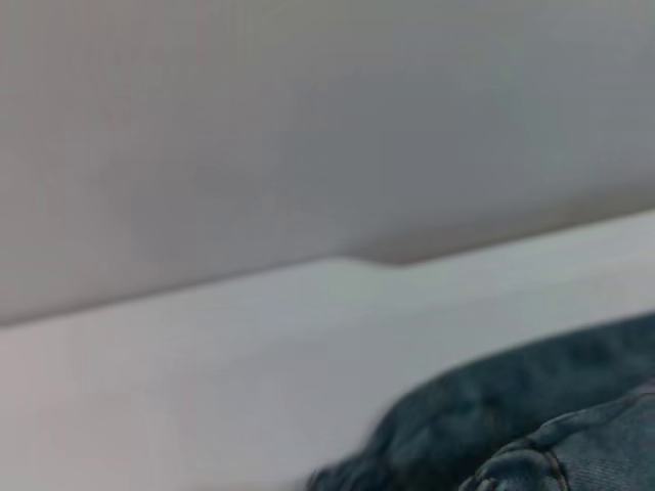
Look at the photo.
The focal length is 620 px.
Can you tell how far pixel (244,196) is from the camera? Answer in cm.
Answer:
Roughly 41.2 centimeters from the viewpoint.
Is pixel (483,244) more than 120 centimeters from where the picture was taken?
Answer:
No
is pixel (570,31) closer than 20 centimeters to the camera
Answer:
No
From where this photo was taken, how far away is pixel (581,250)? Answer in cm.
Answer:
Roughly 50.4 centimeters from the viewpoint.
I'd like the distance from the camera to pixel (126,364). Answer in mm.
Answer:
That's 409 millimeters.
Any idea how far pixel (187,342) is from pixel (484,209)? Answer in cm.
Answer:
Somewhere around 24.9 centimeters.
